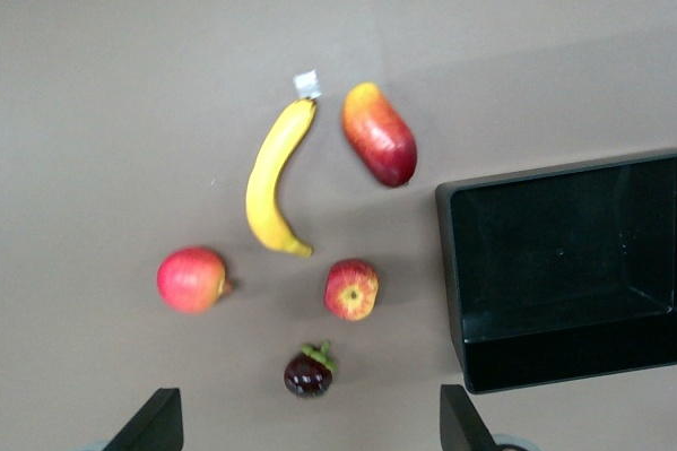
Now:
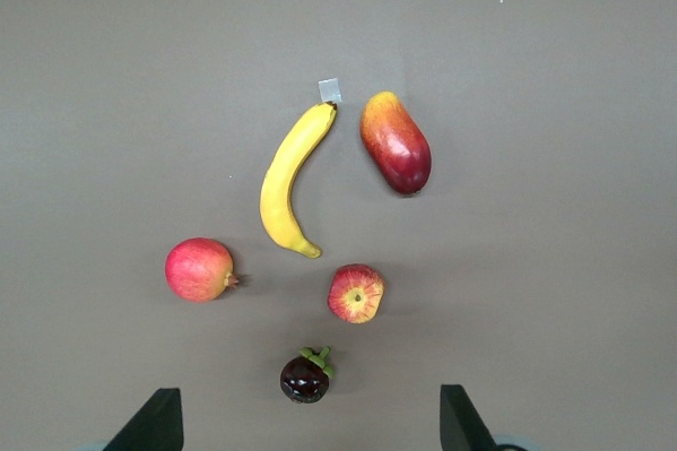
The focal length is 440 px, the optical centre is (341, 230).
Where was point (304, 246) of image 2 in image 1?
[295, 247]
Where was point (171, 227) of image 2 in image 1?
[157, 238]
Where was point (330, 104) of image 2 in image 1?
[309, 100]
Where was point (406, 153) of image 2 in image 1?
[391, 146]
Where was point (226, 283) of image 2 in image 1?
[220, 291]
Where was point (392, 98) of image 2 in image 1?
[373, 90]
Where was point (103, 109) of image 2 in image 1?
[71, 121]
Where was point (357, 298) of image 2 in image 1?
[353, 296]
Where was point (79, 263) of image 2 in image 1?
[68, 282]
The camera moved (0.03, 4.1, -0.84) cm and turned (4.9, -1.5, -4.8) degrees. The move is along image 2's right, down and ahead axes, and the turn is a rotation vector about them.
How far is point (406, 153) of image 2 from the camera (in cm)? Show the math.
Same point in image 1: (391, 146)
Lens distortion: small
With the camera's turn undone = (391, 146) rotated by (-4.9, 1.5, 4.8) degrees = (407, 189)
Shift in y = 189 - 153 = 36 px
Pixels from centre = 189 - 230 = -41 px
Depth = (focal length × move down - pixels from centre × move ahead) / shift = (440 × 4.1 - (-41) × (-0.84)) / 36 = (1804 - 34.44) / 36 = 1769.56 / 36 = 49.2 cm
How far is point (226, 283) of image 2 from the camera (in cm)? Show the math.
Same point in image 1: (220, 291)
Lens distortion: small
With the camera's turn undone = (220, 291) rotated by (-4.9, 1.5, 4.8) degrees = (224, 319)
Shift in y = 319 - 283 = 36 px
Pixels from centre = 319 - 230 = 89 px
Depth = (focal length × move down - pixels from centre × move ahead) / shift = (440 × 4.1 - 89 × (-0.84)) / 36 = (1804 - (-74.76)) / 36 = 1878.76 / 36 = 52.2 cm
